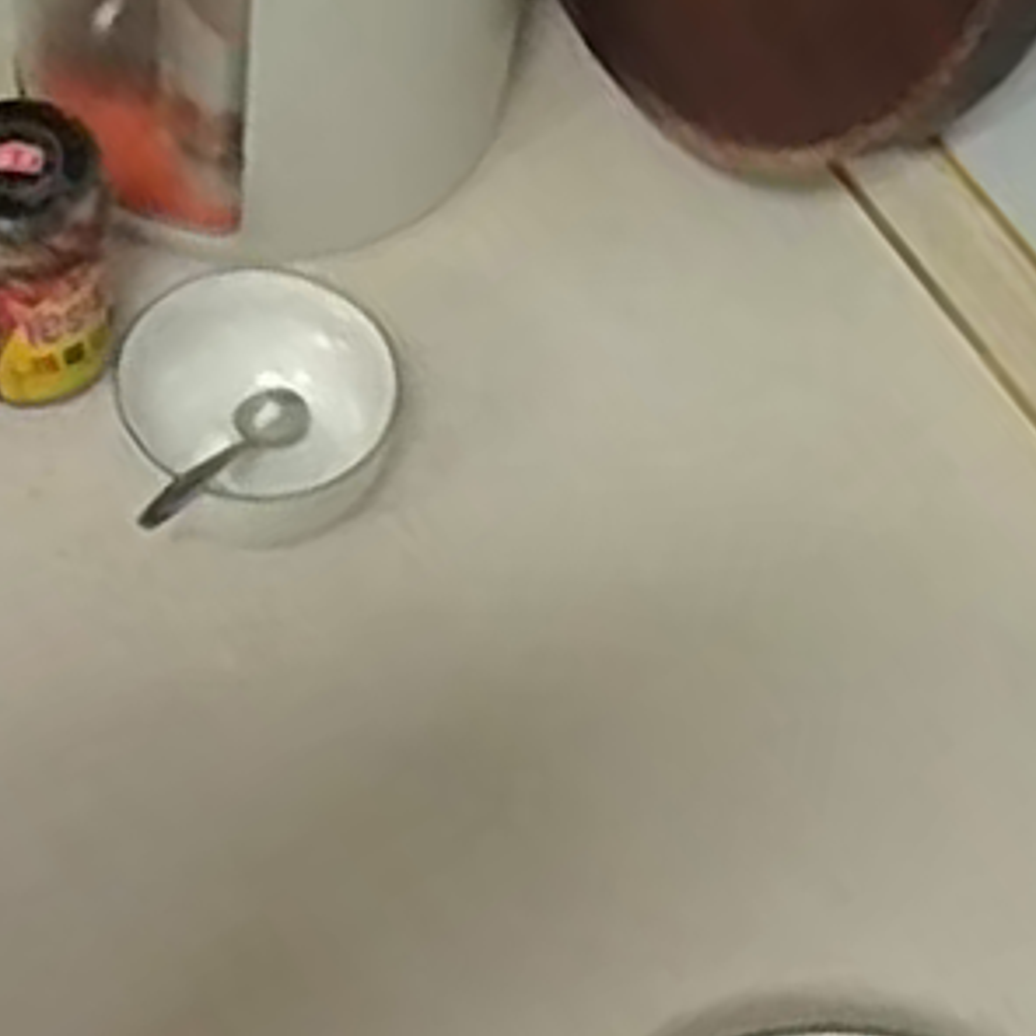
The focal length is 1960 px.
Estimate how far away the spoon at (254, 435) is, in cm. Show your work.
Edges: (137, 516), (310, 409)
Physical size across the line of sight ≈ 7.7 cm
Size in the image = √((310 − 137)² + (516 − 409)²) = 203 px
Distance = focal length × physical size ÷ size in the image = 1960 × 7.7 ÷ 203 = 74.3 cm
